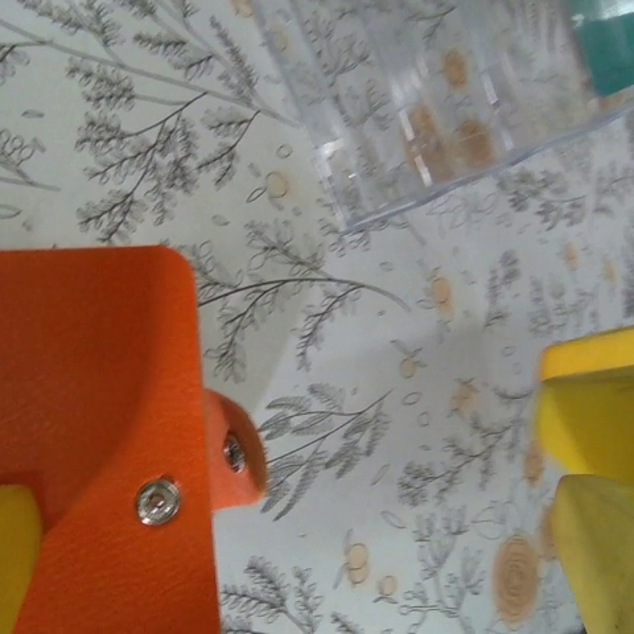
Would a 72 mm advance of the TCP along its approach vector fall short of the teal credit card? Answer: yes
Give the two-axis move, ignoring depth, that centers the gripper on the teal credit card. Report lengths in mm. Roughly is fine. Answer: Needs 119 mm right and 81 mm up to point at the teal credit card.
